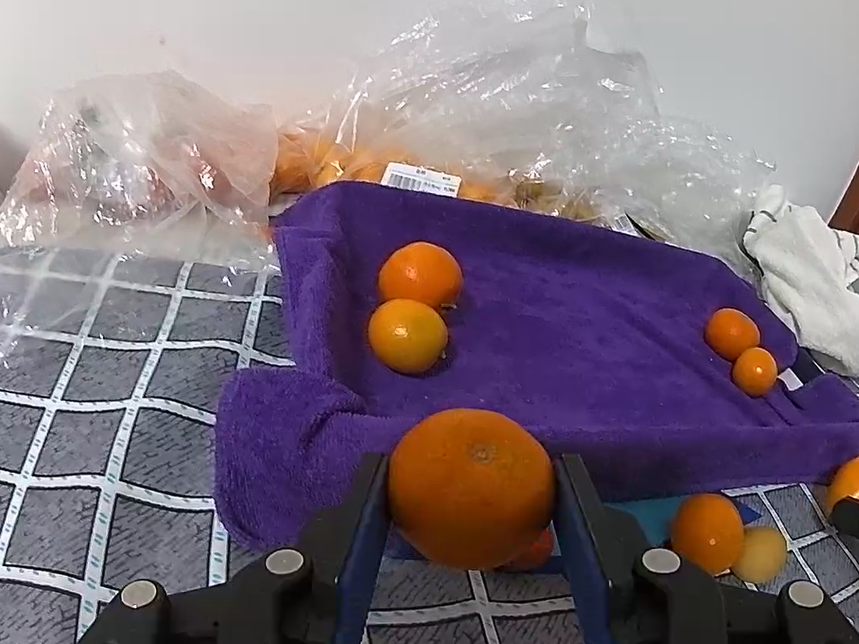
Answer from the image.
Operator: Is the pixel column number of the grid-patterned cover at (79, 514) lower than that of the image's centre column?
Robot: yes
Operator: If a marble started at the purple towel at (576, 327) and rolled straight toward the right edge of the photo, would it cross the photo's centre line?
Robot: no
Operator: If this photo were rotated a quarter turn anticlockwise, which part would the purple towel at (576, 327) end up in, bottom or top?
Robot: top
Operator: Which half of the frame is the worse place to drop a tool that must not touch the part of the grid-patterned cover at (79, 514), right or left?
Robot: left
